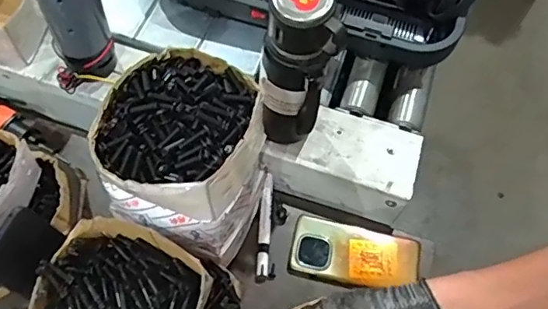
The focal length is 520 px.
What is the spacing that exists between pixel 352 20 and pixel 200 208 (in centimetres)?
37.5

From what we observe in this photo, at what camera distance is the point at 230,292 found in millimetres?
597

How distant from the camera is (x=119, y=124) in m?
0.488

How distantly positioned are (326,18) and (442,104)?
1.360m

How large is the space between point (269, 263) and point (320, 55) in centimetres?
28.4

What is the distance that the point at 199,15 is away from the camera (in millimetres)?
790

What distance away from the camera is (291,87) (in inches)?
22.78

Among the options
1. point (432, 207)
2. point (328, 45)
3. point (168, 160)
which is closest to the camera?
point (168, 160)

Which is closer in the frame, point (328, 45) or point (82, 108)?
point (328, 45)

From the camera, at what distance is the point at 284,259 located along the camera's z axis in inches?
26.96

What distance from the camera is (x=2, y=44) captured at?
0.689 m

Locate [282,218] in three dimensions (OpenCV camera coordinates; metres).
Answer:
(0.011, 0.086, 0.713)

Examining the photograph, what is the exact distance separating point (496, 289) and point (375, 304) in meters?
0.103

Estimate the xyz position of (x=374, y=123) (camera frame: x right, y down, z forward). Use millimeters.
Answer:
(140, -44, 732)

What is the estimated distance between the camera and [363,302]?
49.3 centimetres

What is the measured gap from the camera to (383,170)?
2.273ft

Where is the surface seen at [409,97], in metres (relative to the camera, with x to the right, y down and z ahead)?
(0.192, -0.081, 0.748)

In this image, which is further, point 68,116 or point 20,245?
point 68,116

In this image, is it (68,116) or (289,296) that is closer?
(289,296)

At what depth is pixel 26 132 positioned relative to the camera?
0.713m

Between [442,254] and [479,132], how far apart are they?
45.7cm

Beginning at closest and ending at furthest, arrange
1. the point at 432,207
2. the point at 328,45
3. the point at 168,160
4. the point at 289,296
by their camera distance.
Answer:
1. the point at 168,160
2. the point at 328,45
3. the point at 289,296
4. the point at 432,207

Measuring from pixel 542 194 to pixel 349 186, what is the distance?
124.5cm
